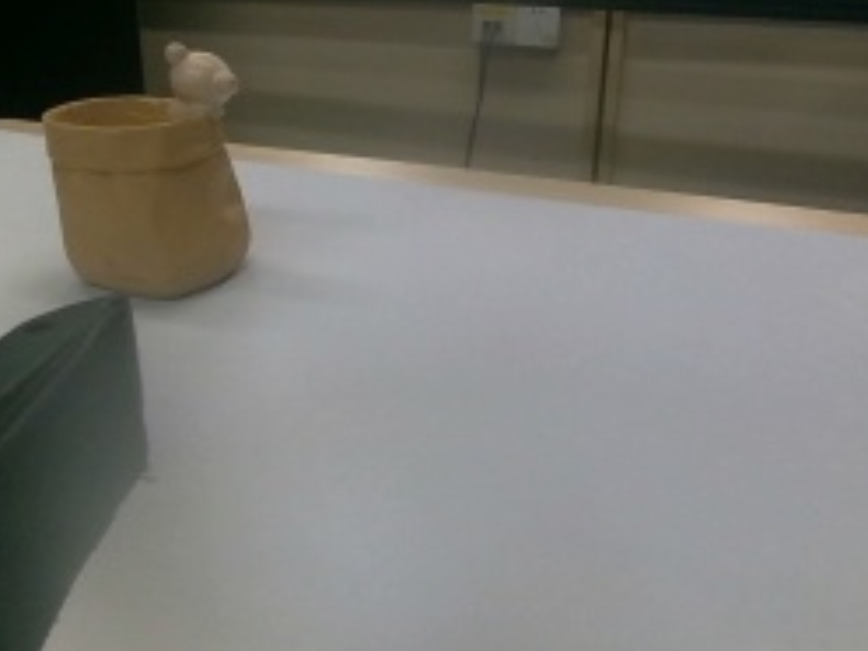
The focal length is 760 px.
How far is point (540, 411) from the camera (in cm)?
26.5
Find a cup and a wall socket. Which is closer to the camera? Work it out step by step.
Cup: at (155, 225), depth ≈ 32.5 cm
Wall socket: at (526, 22), depth ≈ 144.9 cm
Depths: 32.5 < 144.9
Answer: cup
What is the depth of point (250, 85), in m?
1.700
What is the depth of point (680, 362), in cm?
29.2
